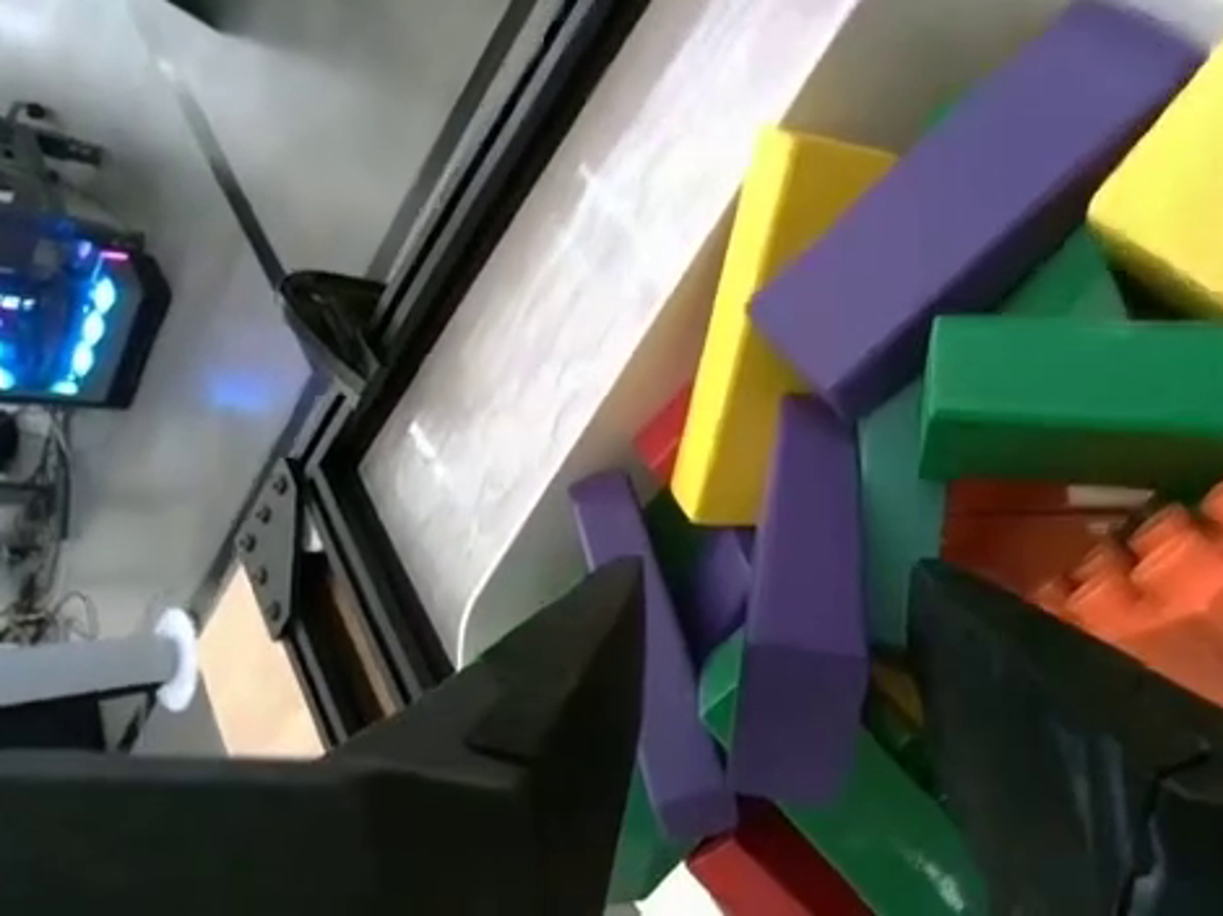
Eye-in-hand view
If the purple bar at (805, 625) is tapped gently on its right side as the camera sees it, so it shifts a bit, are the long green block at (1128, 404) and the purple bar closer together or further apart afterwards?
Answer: further apart
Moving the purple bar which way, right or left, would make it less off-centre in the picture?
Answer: left
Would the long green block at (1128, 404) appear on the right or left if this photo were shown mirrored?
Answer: left
